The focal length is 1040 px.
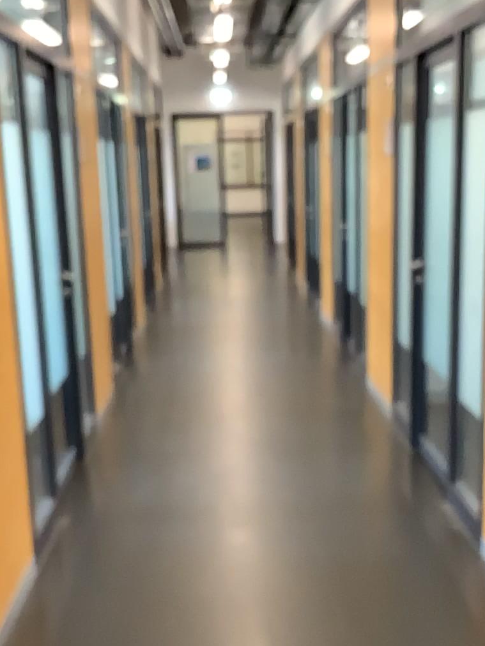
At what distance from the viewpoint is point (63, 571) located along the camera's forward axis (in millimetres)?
4048

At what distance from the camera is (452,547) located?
418 cm

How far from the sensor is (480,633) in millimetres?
3406

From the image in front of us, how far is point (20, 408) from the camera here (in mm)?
4015

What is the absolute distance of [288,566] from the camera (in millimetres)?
4012

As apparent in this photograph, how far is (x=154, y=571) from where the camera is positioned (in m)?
4.02

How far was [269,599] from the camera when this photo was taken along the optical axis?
3710 millimetres
